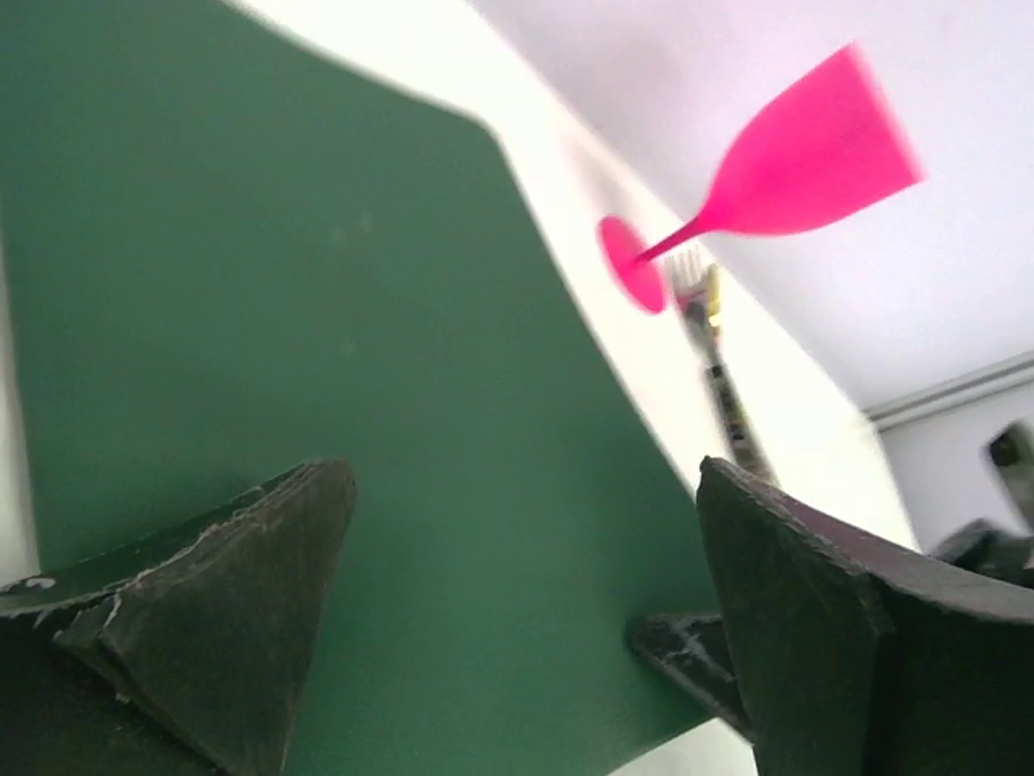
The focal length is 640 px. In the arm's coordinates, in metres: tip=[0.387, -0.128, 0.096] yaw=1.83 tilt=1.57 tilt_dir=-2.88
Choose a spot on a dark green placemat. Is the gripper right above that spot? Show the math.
Dark green placemat: at (278, 262)
Where the gripper would land: (368, 547)
Gap right in the image ≈ -0.054 m
Gap up in the image ≈ 0.075 m
Image right, in the arm's axes = (cos(yaw), sin(yaw)) = (cos(1.83), sin(1.83)) = (-0.256, 0.967)
Image up, in the arm's axes = (-sin(yaw), cos(yaw)) = (-0.967, -0.256)
Move = gap right × image right + gap up × image up = -0.054 × (-0.256, 0.967) + 0.075 × (-0.967, -0.256) = (-0.059, -0.071) m
New position = tip + move = (0.387, -0.128) + (-0.059, -0.071) = (0.328, -0.199) m
Distance to move = √((-0.059)² + (-0.071)²) = 0.092 m
Lined up (within 0.02 m)? 0.092 ≥ 0.02, so no
